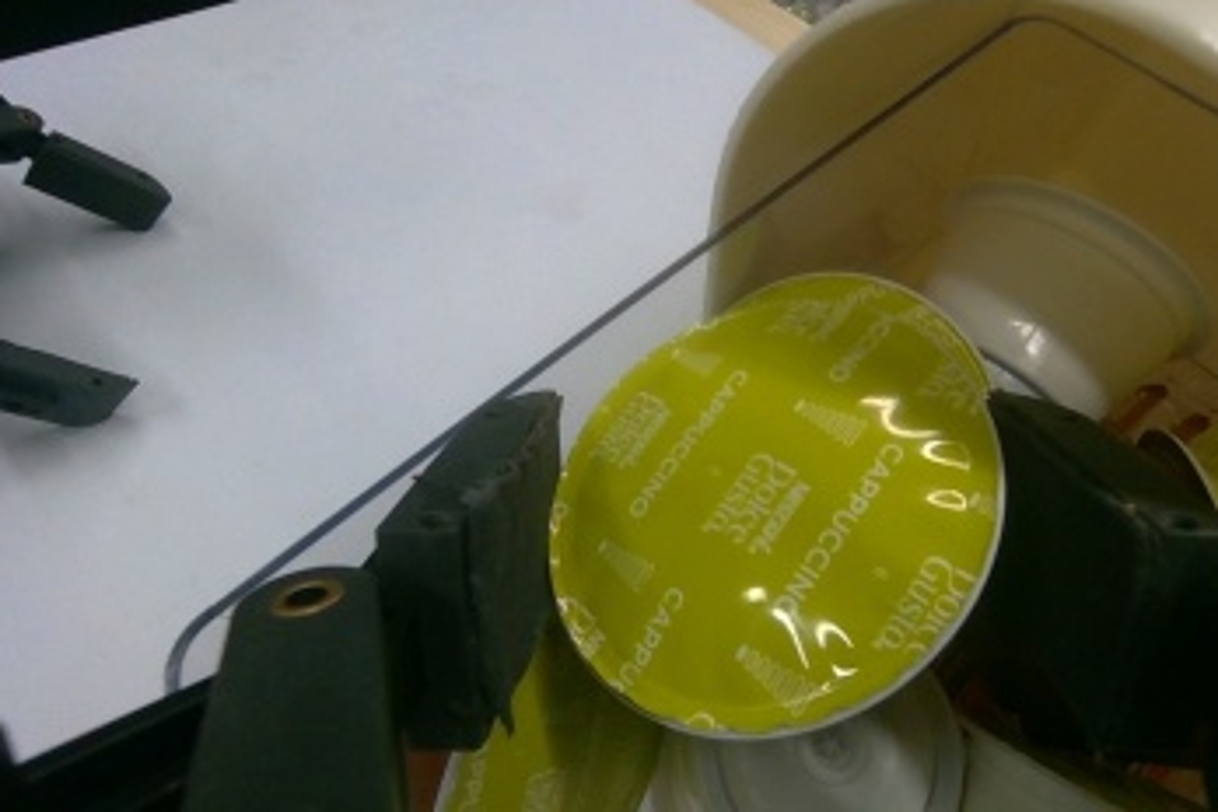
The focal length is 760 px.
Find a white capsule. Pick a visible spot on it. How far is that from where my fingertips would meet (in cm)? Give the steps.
Where the fingertips would meet: at (762, 436), depth ~ 11.2 cm
White capsule: at (1058, 295), depth ~ 12.6 cm
Ahead = object depth - fingertip depth = 12.6 - 11.2 = 1.4 cm
Right of the fingertips ~ 5.0 cm
Down from the fingertips ~ -2.2 cm
Distance = sqrt(ahead**2 + right**2 + down**2) = sqrt(1.4**2 + 5.0**2 + (-2.2)**2) = 5.6 cm
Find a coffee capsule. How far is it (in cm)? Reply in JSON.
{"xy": [775, 505], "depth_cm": 8.5}
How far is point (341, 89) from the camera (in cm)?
37.6
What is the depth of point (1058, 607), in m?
0.079
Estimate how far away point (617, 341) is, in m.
0.307
